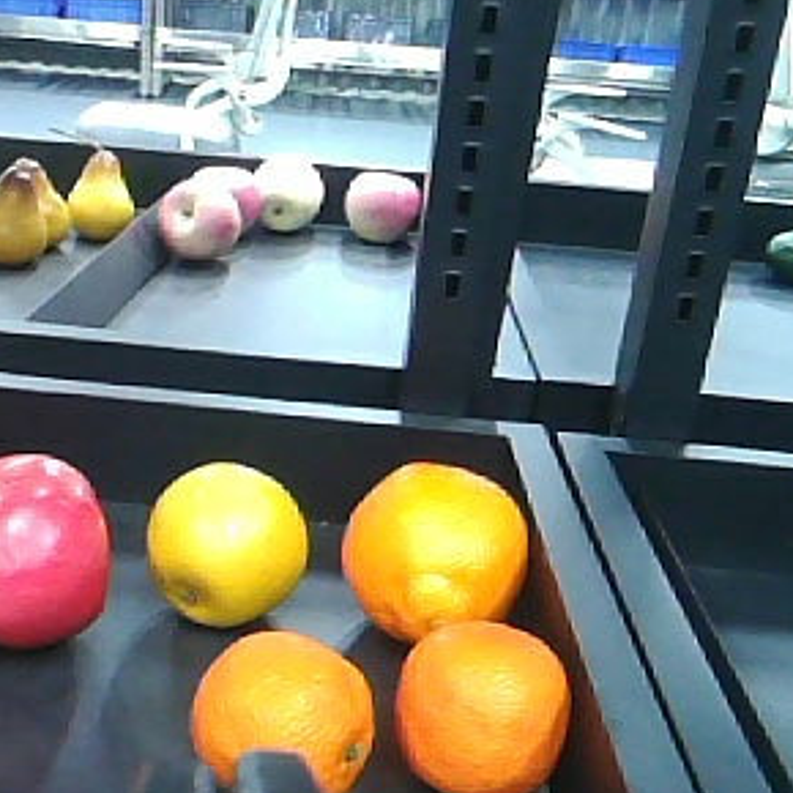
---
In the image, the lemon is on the left.
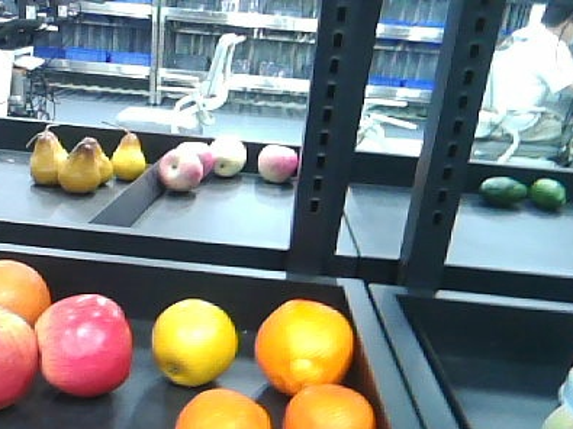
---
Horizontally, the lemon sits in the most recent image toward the left.
